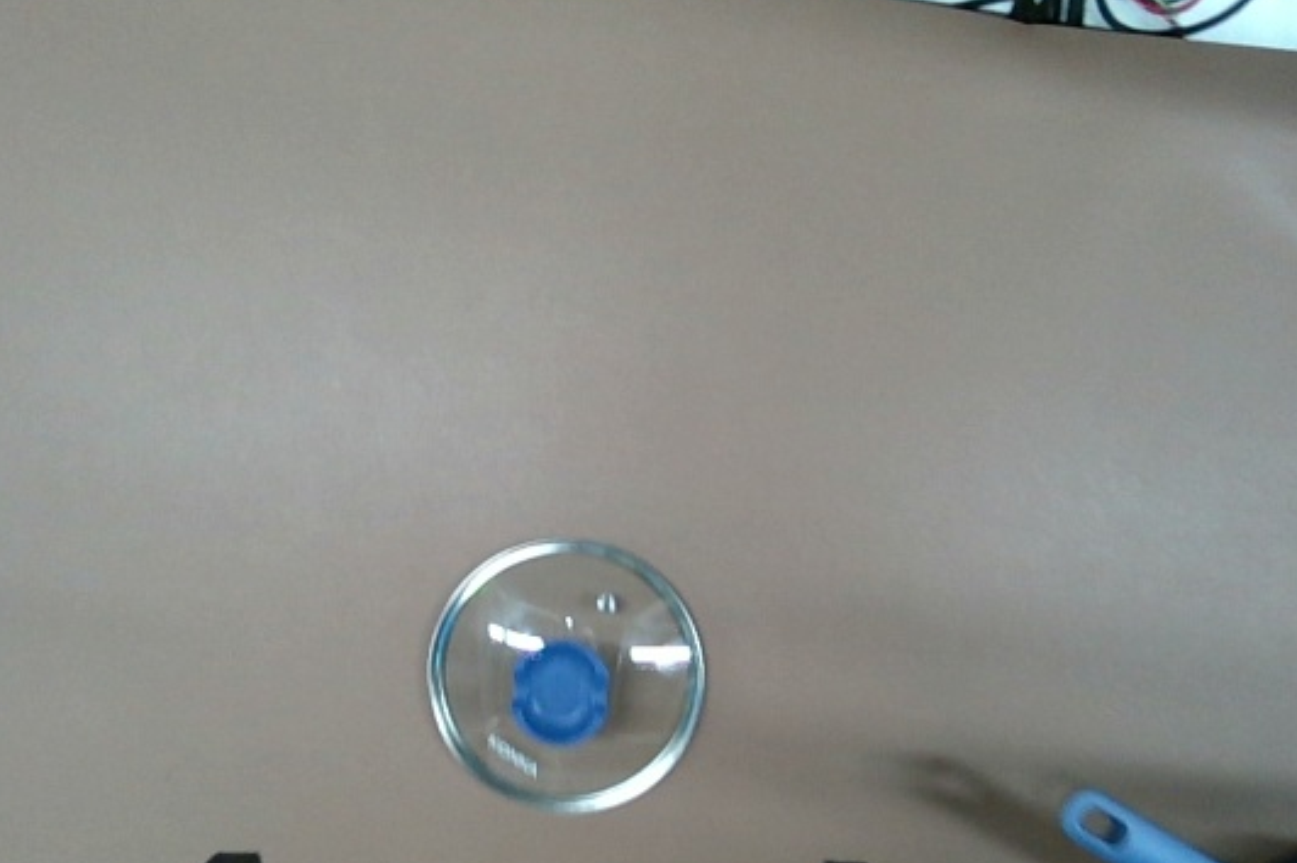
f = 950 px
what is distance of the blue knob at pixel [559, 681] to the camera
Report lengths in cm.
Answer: 54.4 centimetres
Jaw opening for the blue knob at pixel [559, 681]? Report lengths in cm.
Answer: 5.3 centimetres
